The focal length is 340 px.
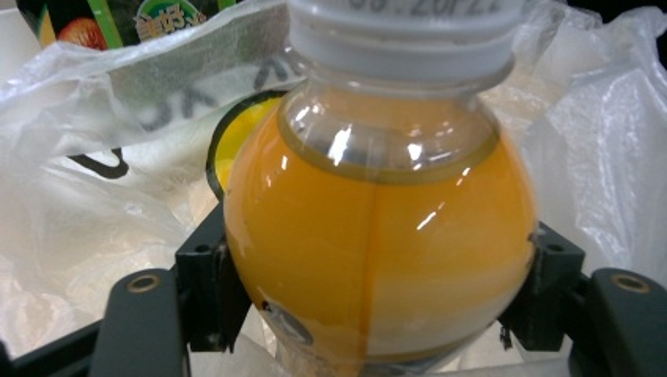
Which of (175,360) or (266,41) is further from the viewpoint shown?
(266,41)

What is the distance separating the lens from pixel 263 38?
18.3cm

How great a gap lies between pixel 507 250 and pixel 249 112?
18.1cm

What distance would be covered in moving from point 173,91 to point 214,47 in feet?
0.098

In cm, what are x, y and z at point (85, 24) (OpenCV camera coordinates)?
(-19.7, -13.1, 26.9)

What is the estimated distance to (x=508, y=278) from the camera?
0.061 metres

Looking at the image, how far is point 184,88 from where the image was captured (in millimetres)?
172

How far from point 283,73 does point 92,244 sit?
15.1 centimetres

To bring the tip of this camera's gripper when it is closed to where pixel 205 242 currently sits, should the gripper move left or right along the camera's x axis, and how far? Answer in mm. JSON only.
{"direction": "left", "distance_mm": 38}

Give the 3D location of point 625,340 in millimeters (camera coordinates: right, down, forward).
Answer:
(43, 22, 50)

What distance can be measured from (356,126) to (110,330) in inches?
2.06

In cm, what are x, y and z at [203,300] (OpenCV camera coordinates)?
(-2.7, 2.4, 7.2)

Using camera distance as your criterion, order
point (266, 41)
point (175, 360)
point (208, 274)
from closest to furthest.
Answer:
point (175, 360) → point (208, 274) → point (266, 41)

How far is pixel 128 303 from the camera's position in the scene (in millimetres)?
61

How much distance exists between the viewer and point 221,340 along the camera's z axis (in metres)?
0.074

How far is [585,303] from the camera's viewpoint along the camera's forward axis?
2.57 inches

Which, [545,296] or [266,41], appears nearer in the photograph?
[545,296]

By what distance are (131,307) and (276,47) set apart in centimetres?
16.4

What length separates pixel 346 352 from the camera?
0.061m

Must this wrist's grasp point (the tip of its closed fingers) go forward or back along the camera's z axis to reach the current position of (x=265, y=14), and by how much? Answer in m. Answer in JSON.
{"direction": "forward", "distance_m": 0.061}

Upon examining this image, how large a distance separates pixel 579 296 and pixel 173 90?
0.582 ft

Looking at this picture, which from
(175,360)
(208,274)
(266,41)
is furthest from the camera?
(266,41)

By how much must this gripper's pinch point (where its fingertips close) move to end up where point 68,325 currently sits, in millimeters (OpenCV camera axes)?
(-145, 62, 59)

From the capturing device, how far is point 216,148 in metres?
0.209

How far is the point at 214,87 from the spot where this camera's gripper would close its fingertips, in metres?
0.119

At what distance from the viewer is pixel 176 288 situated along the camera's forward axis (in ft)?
0.221

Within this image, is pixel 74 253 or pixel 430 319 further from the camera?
pixel 74 253
